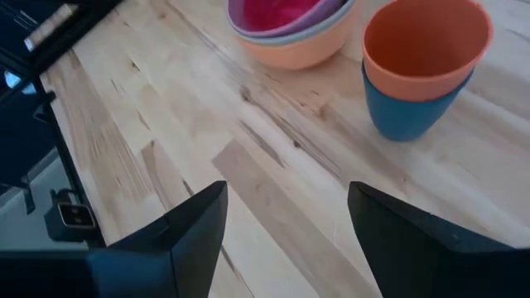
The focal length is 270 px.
In the image from the wrist camera, what shift lines the gripper up on the small orange cup @ <423, 42>?
A: right by 0.125 meters, then down by 0.062 meters B: left by 0.125 meters, then down by 0.062 meters C: right by 0.125 meters, then up by 0.062 meters D: left by 0.125 meters, then up by 0.062 meters

C: right by 0.125 meters, then up by 0.062 meters

How far should I advance the hand so its fingertips are level with the small orange cup @ <423, 42>?
A: 0.660 meters B: 0.071 meters C: 0.150 meters D: 0.315 meters

C: 0.150 meters

